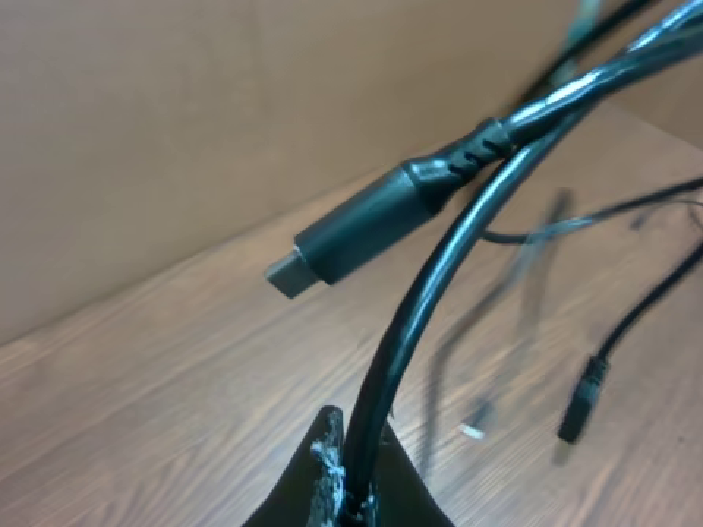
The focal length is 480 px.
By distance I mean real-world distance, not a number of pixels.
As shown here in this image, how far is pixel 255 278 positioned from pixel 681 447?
21.86 inches

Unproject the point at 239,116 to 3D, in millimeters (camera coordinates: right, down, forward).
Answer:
(-141, -186, 602)

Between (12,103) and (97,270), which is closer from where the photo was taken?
(12,103)

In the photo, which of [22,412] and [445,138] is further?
[445,138]

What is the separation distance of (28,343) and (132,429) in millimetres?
194

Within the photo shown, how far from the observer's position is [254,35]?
548 millimetres

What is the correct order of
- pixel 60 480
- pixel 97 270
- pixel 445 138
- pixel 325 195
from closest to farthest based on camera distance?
1. pixel 60 480
2. pixel 97 270
3. pixel 325 195
4. pixel 445 138

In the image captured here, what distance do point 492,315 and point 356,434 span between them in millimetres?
590

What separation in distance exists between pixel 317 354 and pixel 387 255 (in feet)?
0.631

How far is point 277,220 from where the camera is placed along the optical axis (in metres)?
0.745

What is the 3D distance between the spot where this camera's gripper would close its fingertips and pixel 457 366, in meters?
0.512

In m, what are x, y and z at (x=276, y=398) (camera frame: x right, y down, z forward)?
(-0.087, 0.157, 0.551)

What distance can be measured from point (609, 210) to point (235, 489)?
69.7cm

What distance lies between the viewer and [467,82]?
0.842 metres

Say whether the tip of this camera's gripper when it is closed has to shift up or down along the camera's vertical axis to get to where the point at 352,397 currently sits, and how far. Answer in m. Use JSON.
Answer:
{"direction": "down", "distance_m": 0.122}

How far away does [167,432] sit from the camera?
0.524 metres

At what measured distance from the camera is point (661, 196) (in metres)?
0.798

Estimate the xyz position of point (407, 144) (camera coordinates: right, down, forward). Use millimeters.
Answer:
(100, -212, 844)

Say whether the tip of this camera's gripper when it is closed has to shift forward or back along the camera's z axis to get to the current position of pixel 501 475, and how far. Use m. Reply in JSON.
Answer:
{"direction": "forward", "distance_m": 0.404}

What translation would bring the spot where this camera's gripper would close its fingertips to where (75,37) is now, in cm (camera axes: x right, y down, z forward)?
(-25.8, -24.5, 34.9)

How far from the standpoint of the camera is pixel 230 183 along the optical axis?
65.9 centimetres

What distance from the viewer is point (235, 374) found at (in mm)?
572

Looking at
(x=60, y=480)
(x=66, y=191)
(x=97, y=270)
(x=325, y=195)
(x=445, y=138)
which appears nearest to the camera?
(x=60, y=480)

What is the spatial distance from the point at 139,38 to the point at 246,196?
256 mm

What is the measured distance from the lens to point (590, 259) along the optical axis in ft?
2.302

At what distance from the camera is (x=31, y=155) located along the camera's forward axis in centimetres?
48.4
